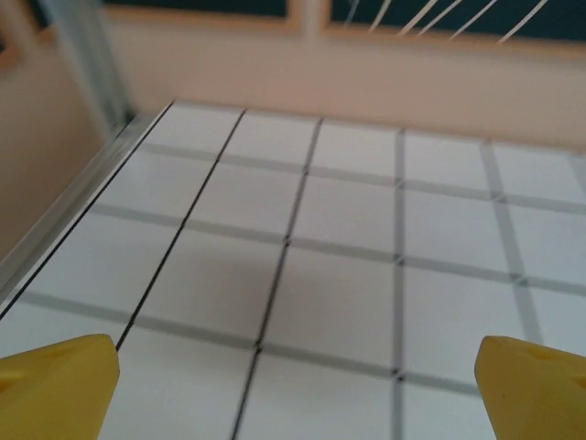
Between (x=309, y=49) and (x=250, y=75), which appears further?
(x=250, y=75)

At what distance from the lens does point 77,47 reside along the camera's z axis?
412 mm

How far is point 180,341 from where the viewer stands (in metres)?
0.265

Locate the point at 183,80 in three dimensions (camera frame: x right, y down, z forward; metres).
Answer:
(-0.137, -0.180, 0.459)

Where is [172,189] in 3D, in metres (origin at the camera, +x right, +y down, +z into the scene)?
(-0.122, -0.034, 0.371)

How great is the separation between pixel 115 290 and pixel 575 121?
0.503 m

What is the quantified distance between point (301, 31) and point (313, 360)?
0.331 m

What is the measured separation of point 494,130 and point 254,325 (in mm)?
363

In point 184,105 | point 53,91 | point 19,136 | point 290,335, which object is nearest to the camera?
point 290,335

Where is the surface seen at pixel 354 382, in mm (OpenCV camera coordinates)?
(43, 110, 246)

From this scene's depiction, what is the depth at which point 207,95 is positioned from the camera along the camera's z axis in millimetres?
469

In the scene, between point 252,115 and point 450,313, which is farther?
point 252,115

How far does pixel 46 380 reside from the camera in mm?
72

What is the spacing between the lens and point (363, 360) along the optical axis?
256mm

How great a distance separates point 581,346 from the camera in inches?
10.40

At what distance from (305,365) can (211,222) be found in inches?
6.23

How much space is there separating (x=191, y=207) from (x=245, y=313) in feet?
0.429

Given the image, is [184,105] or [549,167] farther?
[184,105]

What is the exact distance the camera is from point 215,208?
354mm

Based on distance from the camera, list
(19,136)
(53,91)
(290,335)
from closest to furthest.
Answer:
(290,335) → (19,136) → (53,91)

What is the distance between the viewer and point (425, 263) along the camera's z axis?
31.2cm

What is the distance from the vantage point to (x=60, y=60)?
15.83 inches

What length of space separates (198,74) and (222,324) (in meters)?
0.321
